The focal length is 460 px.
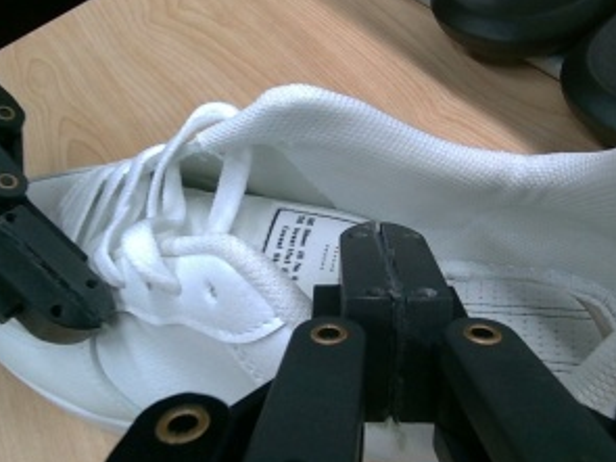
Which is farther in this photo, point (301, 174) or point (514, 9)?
point (514, 9)

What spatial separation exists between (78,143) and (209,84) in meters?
0.094

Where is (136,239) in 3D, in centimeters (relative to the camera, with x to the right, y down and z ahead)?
(-4.9, 0.2, 13.3)

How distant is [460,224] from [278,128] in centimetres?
6.0

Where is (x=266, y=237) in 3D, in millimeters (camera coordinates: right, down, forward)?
(-13, 2, 146)

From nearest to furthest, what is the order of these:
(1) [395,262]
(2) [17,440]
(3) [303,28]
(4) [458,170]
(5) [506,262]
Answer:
(1) [395,262], (4) [458,170], (5) [506,262], (2) [17,440], (3) [303,28]

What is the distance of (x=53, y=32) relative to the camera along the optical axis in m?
0.401

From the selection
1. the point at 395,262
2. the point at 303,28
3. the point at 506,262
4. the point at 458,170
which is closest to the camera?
the point at 395,262

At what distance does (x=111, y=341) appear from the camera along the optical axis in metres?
0.149

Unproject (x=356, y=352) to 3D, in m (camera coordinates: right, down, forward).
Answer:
(0.007, 0.018, 0.067)

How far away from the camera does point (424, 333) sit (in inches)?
3.03

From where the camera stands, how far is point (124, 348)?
148 millimetres

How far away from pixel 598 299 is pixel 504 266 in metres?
0.030

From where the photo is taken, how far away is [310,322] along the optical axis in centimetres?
7.5

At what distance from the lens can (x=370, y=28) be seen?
0.958ft

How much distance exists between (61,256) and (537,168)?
11.2cm

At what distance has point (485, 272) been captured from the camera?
0.139 metres

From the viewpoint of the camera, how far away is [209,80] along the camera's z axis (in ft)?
1.006

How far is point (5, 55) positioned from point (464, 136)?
389 millimetres

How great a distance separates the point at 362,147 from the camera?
0.119 m

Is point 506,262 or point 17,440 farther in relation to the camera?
point 17,440

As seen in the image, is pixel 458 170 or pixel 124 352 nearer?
pixel 458 170
